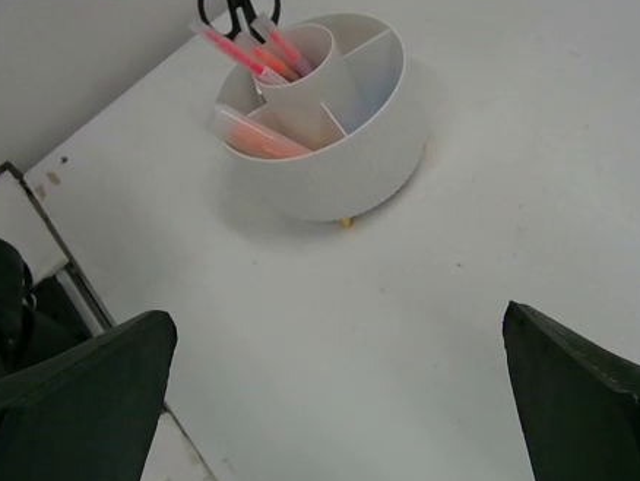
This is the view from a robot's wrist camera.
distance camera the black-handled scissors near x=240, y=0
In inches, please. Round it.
17 inches

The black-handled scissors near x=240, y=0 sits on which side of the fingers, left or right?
Left

